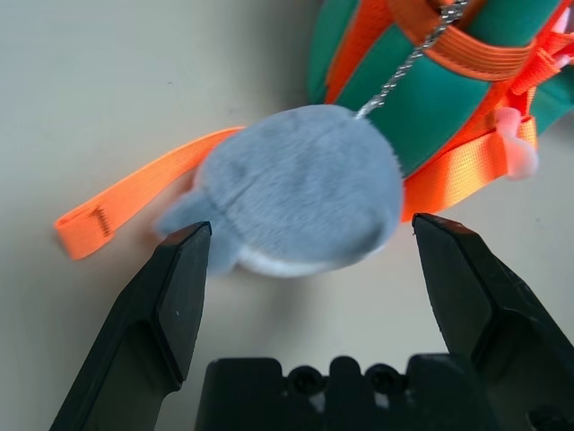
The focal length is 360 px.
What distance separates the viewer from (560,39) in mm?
180

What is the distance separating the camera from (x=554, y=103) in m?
0.217

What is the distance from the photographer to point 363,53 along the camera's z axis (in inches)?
6.27

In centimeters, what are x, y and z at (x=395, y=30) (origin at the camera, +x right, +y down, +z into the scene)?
(4.4, -7.6, 14.2)

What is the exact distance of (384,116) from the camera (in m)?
0.161

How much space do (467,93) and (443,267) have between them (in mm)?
81

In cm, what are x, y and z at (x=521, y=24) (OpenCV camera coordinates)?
(8.4, -6.9, 12.6)

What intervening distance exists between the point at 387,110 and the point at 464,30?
4.1cm

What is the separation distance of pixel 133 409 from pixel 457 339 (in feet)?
0.259

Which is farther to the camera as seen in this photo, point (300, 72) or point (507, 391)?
point (300, 72)

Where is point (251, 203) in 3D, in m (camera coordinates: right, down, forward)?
(-0.014, -0.005, 0.136)

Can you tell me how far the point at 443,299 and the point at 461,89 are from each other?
9.0 cm

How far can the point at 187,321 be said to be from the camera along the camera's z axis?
0.315ft

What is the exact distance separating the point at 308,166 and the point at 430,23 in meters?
0.070

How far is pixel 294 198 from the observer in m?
0.137

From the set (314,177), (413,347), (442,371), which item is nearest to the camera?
(442,371)

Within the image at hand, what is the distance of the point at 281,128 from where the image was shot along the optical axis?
0.140m

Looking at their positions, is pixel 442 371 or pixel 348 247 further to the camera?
pixel 348 247

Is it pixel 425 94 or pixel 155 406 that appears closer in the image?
pixel 155 406

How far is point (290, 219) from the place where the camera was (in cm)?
13.7

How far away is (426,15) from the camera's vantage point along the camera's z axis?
0.434ft

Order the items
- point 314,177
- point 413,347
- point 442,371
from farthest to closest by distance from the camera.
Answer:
point 413,347, point 314,177, point 442,371

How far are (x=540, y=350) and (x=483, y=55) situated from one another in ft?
0.363
